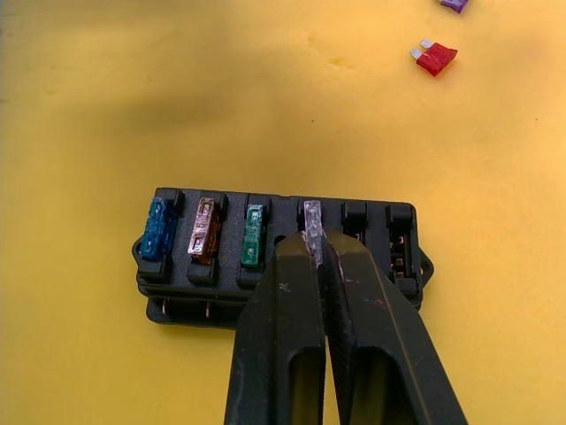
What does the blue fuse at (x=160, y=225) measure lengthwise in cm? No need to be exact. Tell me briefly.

2 cm or so.

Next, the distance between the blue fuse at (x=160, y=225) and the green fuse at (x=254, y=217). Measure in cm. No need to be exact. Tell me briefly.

3 cm

